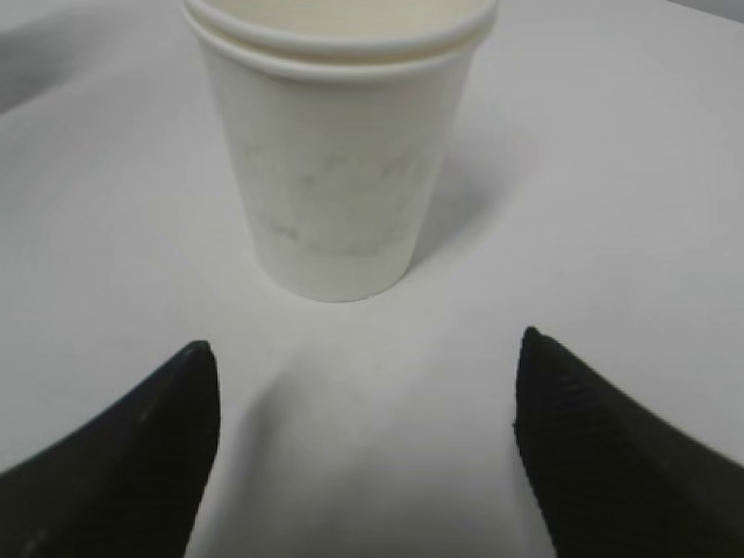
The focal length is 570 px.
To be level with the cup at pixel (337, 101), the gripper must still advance 2.1 cm.
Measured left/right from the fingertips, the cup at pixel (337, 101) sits 0.6 cm to the left.
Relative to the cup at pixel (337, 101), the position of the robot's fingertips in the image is lower.
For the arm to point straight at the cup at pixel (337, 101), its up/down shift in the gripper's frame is 5.4 cm up.
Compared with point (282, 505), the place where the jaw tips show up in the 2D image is higher.
